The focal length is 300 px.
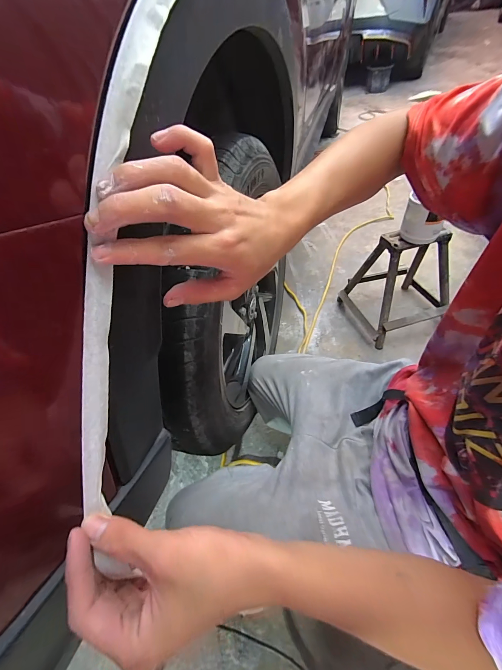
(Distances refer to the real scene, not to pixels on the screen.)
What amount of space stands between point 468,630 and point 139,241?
0.372 meters

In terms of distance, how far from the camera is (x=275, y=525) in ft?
1.281

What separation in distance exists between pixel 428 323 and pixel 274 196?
0.910 metres

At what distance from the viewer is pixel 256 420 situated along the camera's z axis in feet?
2.703

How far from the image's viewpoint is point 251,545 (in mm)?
209

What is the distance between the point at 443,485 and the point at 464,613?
0.147 metres

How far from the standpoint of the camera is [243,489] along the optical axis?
18.01 inches

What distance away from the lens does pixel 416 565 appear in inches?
10.14

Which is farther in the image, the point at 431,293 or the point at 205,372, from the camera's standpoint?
the point at 431,293

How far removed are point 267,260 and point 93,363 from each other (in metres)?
0.162

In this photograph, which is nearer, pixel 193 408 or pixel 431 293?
pixel 193 408

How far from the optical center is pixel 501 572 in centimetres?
31.4

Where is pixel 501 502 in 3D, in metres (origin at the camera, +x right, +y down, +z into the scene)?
(0.226, 0.151, 0.266)

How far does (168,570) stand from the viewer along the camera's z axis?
18.6 centimetres

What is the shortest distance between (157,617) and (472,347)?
1.400 feet

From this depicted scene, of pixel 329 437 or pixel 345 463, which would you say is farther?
pixel 329 437

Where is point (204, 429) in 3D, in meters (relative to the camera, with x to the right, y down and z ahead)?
(-0.076, 0.152, 0.475)

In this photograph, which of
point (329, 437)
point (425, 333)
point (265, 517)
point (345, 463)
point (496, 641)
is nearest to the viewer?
point (496, 641)

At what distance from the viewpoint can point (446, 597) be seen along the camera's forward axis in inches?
9.26

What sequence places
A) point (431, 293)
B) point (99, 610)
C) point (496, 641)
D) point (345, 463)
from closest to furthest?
1. point (99, 610)
2. point (496, 641)
3. point (345, 463)
4. point (431, 293)

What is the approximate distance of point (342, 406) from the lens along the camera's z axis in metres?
0.549

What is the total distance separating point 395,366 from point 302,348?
17.62 inches

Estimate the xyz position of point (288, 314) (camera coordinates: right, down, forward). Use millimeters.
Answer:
(139, -75, 1101)
